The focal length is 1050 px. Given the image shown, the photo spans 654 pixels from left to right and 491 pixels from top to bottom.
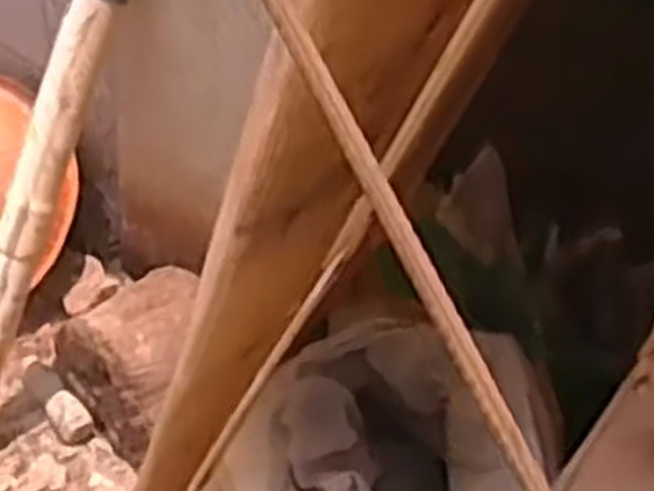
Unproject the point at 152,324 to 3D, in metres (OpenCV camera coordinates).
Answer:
(-0.291, 0.131, 1.739)

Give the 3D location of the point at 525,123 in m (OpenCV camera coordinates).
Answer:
(0.238, -0.151, 1.458)

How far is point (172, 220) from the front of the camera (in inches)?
70.08

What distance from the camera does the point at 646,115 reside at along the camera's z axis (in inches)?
52.25

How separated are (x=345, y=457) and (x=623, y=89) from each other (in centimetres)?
59.0

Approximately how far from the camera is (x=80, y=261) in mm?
1943

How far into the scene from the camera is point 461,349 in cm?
43.5

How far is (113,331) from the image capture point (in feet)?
5.253

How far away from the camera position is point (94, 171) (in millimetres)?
1883

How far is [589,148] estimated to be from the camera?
140.3 centimetres

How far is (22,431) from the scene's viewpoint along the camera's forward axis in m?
1.779

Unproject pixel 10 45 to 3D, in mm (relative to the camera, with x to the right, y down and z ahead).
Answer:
(-571, -367, 1863)

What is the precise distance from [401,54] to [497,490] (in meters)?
0.486

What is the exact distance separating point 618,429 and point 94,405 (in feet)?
4.181

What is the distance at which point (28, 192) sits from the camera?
4.905ft

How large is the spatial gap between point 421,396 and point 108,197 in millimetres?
1016

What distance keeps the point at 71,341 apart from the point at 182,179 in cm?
32.0
